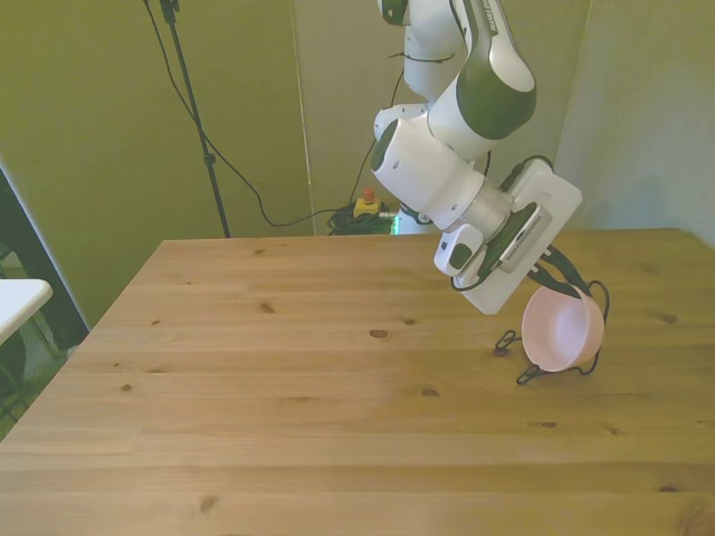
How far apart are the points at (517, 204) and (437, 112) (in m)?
0.154
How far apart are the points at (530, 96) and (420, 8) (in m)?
0.263
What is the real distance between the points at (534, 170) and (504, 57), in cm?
14.2
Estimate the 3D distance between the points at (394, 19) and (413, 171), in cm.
45.4
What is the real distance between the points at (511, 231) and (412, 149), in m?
0.167
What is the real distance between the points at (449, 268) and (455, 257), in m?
0.016
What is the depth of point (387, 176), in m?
0.534
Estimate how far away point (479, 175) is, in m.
0.542
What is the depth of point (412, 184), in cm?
52.6
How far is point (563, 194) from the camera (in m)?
0.555
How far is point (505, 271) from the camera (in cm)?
56.9
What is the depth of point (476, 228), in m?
0.535
